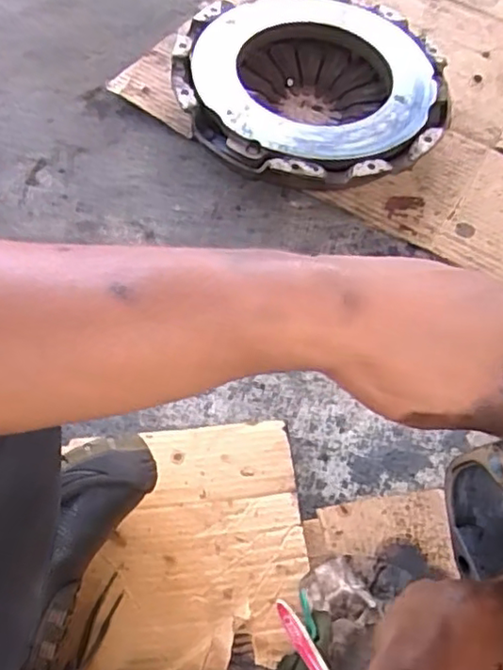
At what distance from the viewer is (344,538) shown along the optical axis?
487 millimetres

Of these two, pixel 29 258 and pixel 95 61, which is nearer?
pixel 29 258

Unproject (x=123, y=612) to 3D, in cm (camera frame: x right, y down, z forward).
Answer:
(-9.7, 21.1, 46.4)

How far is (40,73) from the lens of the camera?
0.783 metres

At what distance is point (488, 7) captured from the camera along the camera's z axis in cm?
89.7

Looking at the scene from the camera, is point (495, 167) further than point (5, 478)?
Yes

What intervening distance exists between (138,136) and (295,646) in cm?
56.4

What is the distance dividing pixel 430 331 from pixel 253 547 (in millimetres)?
308

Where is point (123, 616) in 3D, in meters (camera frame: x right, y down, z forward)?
(-0.097, 0.213, 0.462)

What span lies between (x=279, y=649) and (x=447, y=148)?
0.576 metres

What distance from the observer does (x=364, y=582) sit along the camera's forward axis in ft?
1.548

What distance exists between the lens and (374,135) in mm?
676

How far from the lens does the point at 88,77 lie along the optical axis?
2.575ft

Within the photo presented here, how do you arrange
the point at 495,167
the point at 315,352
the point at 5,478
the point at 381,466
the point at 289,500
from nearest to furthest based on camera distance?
the point at 315,352 → the point at 5,478 → the point at 289,500 → the point at 381,466 → the point at 495,167

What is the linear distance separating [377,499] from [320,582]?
0.290ft

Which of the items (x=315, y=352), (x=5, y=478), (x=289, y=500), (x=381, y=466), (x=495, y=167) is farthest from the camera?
(x=495, y=167)

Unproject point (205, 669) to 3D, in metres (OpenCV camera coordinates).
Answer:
(-0.032, 0.231, 0.422)

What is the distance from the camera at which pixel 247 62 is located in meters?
0.783

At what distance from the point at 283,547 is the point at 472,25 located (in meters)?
0.751

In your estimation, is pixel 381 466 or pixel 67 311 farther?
pixel 381 466

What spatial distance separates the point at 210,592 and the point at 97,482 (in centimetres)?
13.1

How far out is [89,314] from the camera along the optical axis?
22.9 cm

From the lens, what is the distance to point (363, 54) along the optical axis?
77.5 cm
